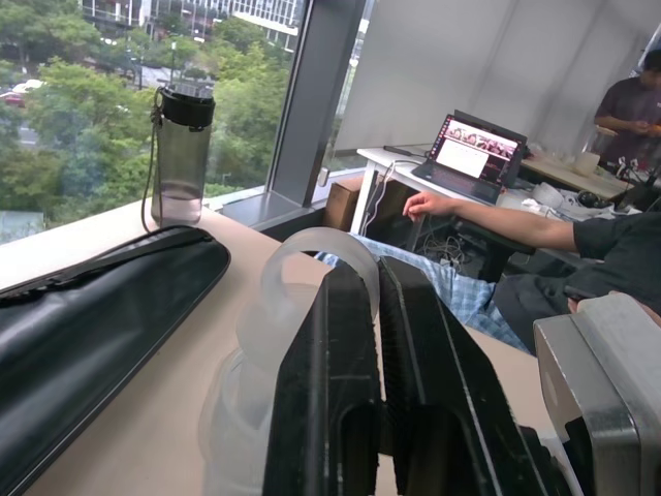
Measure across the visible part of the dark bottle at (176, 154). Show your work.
Real size: about 6.4 cm
Edge pixels: (152, 151), (206, 158)
Apparent size = sqrt((206 - 152)^2 + (158 - 151)^2) = 54 px
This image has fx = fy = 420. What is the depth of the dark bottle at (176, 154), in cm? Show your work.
Distance from the camera = focal length * real size / apparent size = 420 * 6.4 / 54 = 49.8 cm
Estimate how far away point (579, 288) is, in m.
0.877
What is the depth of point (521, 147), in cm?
122.6
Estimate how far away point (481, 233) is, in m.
1.006
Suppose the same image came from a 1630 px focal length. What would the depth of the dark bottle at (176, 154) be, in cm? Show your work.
Distance from the camera = focal length * real size / apparent size = 1630 * 6.4 / 54 = 193.2 cm
